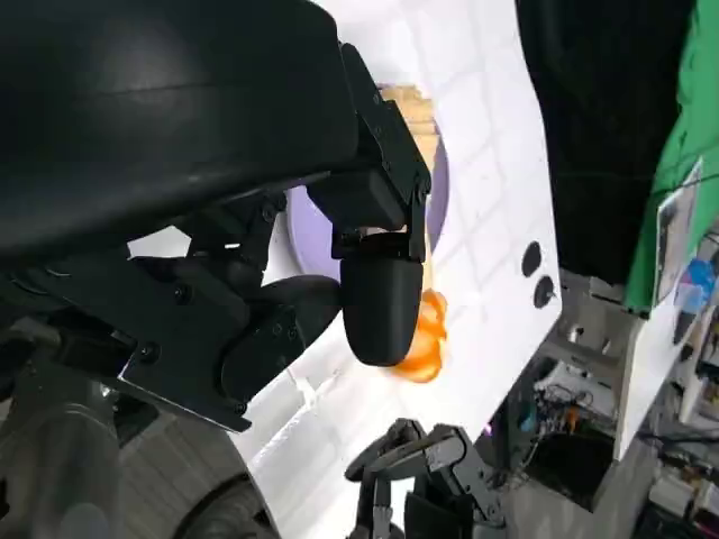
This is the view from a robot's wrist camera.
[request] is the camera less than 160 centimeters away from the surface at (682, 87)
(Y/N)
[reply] Y
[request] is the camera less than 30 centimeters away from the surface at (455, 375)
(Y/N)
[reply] N
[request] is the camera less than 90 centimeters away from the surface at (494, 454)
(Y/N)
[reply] N
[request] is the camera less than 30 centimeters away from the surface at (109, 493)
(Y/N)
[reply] N
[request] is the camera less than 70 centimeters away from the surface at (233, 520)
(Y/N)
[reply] N
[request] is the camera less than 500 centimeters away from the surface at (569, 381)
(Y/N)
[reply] Y
